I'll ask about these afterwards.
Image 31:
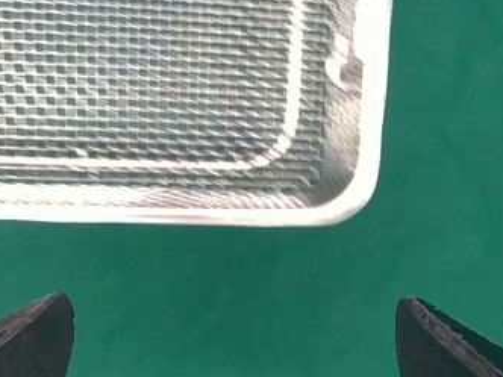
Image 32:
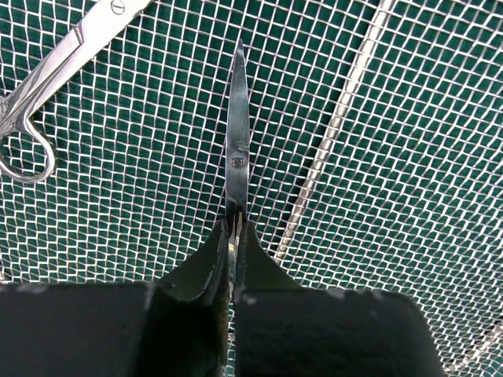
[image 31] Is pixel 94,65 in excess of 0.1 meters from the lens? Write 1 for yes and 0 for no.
1

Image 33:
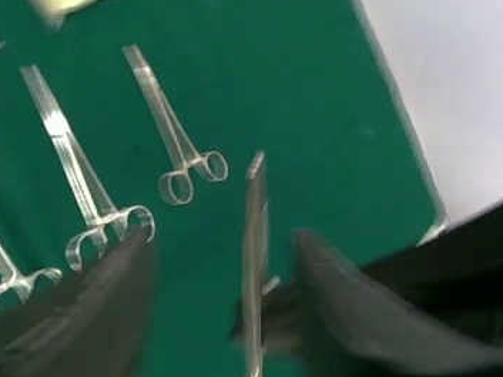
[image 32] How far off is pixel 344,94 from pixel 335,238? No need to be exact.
Approximately 0.07 meters

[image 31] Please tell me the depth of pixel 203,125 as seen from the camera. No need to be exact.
Approximately 0.31 meters

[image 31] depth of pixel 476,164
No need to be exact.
Approximately 0.33 meters

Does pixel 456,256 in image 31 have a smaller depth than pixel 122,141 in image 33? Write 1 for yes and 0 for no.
1

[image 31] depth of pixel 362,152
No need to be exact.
Approximately 0.26 meters

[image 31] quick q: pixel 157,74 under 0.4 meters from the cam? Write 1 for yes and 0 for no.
1

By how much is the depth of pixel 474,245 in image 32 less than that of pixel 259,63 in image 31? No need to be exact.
0.15 meters

